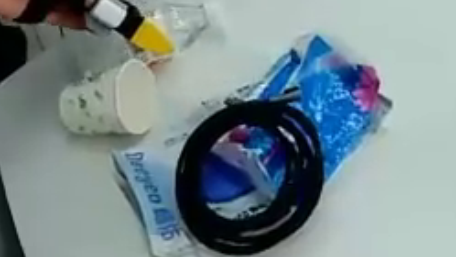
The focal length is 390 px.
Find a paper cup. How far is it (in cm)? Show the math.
Position in the image: (114, 100)
Edge pixels: (108, 72), (108, 133)
Apparent size = 133 - 72 = 61 px
Physical size ≈ 5.6 cm
Distance = focal length · physical size / apparent size = 390 · 5.6 / 61 = 35.8 cm
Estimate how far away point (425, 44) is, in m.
0.37
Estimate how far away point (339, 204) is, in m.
0.27
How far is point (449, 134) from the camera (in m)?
0.29
